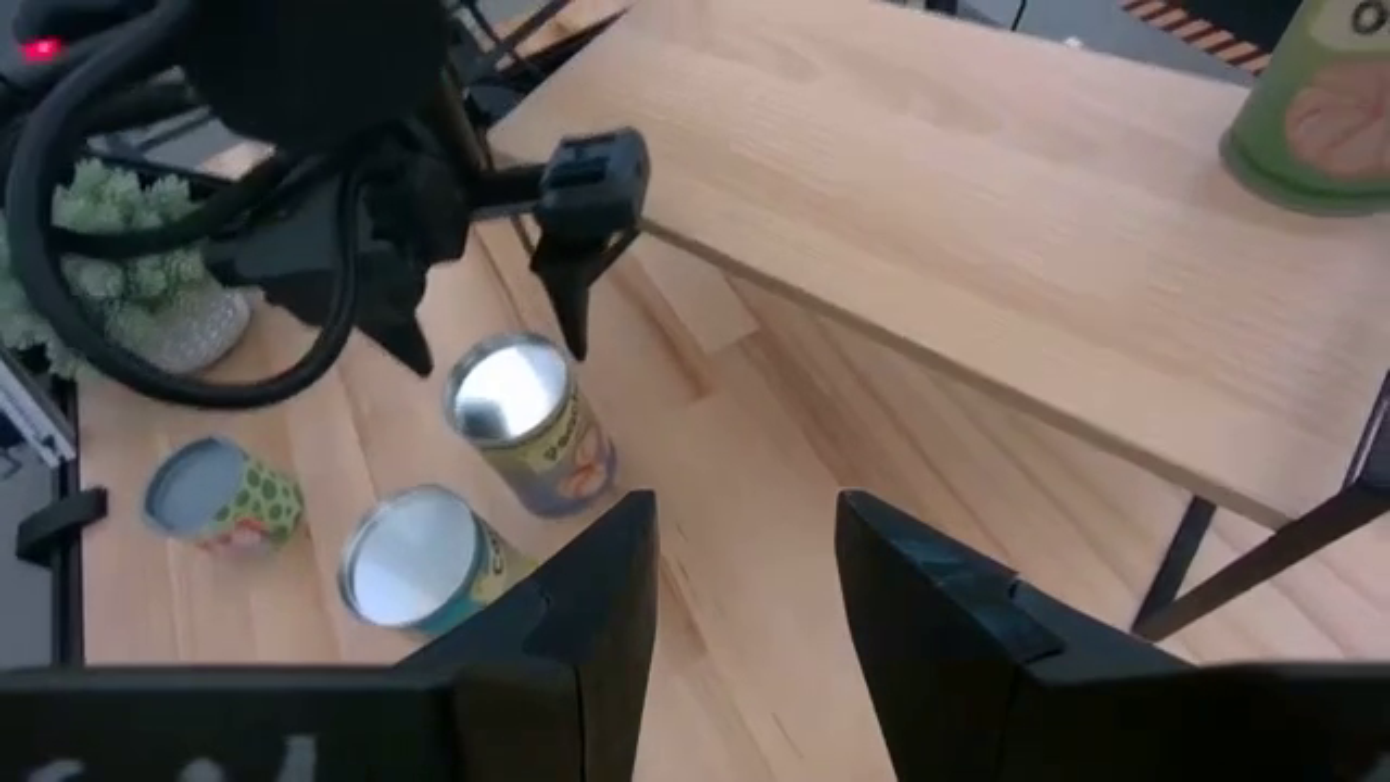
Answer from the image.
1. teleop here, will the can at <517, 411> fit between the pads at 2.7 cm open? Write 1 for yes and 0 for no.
0
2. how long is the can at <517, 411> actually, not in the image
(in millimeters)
115 mm
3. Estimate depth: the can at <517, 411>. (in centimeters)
35.5 cm
